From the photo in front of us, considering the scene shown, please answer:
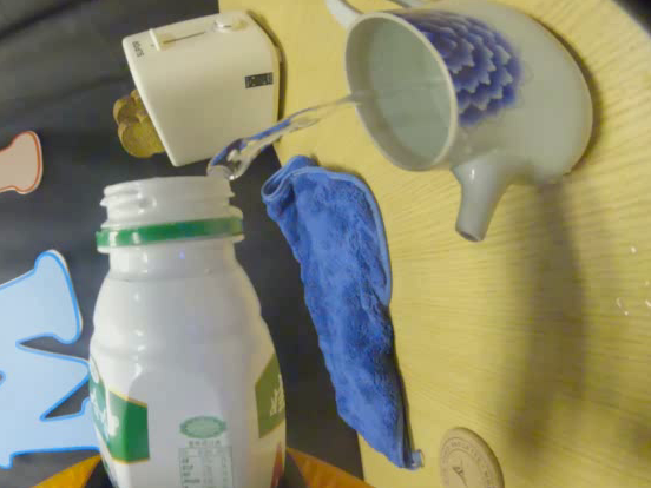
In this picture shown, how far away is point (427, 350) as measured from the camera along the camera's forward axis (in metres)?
0.32

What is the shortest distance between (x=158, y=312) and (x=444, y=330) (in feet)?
0.83

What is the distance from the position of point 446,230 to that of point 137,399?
226mm

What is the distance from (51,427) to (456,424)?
59.7 cm

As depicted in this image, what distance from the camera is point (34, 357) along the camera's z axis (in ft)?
1.45

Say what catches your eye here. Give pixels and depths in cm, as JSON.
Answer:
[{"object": "bottle", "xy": [186, 381], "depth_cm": 7.9}, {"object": "open teapot", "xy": [468, 98], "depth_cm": 10.2}]

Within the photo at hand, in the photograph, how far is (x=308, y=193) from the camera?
425mm

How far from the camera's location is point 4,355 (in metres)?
0.43

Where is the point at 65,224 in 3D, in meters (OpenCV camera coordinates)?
(-0.406, -0.048, 0.497)

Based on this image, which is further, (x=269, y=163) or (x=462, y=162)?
(x=269, y=163)

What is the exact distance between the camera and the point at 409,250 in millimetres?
310

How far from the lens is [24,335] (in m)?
0.45

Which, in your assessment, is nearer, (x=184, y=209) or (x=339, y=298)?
(x=184, y=209)

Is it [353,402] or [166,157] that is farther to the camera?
[166,157]

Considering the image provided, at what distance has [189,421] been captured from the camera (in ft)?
0.26

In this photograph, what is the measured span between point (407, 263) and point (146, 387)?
271 mm

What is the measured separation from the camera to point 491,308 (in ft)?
0.73

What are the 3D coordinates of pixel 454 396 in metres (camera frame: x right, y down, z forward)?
(0.118, 0.133, 0.281)
